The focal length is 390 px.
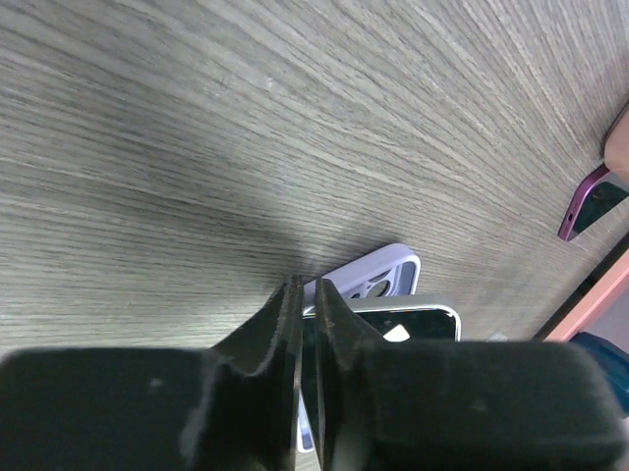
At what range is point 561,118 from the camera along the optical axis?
0.20m

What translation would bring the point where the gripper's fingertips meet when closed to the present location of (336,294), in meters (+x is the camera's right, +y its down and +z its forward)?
(0.010, -0.001, -0.032)

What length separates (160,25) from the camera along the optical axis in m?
0.08

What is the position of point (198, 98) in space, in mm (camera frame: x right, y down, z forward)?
(-28, -33, 91)

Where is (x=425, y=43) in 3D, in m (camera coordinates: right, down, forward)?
(0.034, -0.061, 0.120)

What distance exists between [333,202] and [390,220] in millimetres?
38

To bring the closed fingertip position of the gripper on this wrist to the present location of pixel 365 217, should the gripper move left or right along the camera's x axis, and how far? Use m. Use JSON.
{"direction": "right", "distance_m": 0.023}

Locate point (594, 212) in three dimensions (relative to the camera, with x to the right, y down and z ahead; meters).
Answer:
(0.231, -0.021, 0.316)

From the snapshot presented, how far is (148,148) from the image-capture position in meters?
0.09

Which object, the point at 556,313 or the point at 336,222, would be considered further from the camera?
the point at 556,313

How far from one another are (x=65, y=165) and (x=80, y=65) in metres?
0.02

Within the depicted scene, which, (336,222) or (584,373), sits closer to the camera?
(584,373)

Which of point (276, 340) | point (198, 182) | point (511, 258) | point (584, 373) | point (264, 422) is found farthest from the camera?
point (511, 258)

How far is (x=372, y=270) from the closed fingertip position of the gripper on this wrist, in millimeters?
34

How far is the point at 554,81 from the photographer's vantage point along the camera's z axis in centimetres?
17.8

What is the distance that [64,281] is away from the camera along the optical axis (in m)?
0.10

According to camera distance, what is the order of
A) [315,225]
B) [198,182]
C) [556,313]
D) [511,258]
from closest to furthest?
[198,182] → [315,225] → [511,258] → [556,313]

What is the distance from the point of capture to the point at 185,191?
4.09 inches

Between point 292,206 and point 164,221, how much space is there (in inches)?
1.65

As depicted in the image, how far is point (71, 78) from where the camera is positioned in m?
0.07

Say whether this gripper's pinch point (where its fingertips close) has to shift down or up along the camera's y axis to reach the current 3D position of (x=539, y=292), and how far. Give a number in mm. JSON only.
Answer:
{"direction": "down", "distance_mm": 43}

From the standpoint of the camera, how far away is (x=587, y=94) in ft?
0.67

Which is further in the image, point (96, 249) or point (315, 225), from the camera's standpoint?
point (315, 225)

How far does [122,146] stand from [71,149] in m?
0.01

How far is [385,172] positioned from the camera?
14.7 cm

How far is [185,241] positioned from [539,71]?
0.531 feet

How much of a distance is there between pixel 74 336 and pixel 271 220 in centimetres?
6.8
